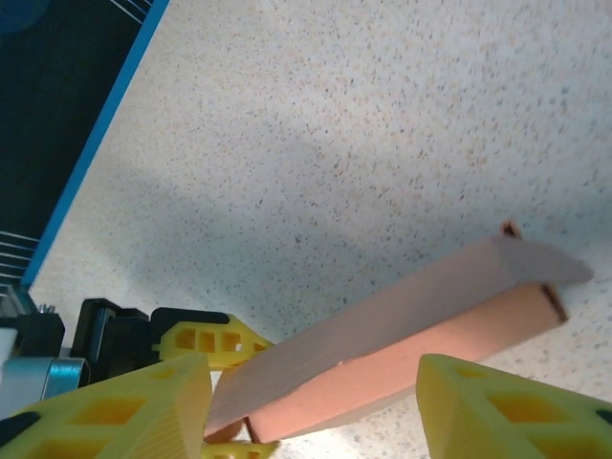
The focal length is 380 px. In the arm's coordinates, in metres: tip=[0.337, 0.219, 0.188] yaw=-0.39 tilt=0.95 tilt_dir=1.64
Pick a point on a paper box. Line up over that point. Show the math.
Paper box: pixel (481, 300)
Going straight down, the gripper lands at: (399, 371)
Error right in the picture ≈ 0.034 m
Error up in the picture ≈ 0.022 m
Picture right, in the arm's axes = (cos(yaw), sin(yaw)) = (cos(-0.39), sin(-0.39)) = (0.925, -0.380)
Picture up, in the arm's axes = (-sin(yaw), cos(yaw)) = (0.380, 0.925)
Move = error right × picture right + error up × picture up = 0.034 × (0.925, -0.380) + 0.022 × (0.380, 0.925) = (0.040, 0.007) m
Target = tip + move = (0.337, 0.219) + (0.040, 0.007) = (0.377, 0.226) m
Distance to move = √(0.040² + 0.007²) = 0.041 m
Lined up already (within 0.02 m)? 0.041 ≥ 0.02, so no
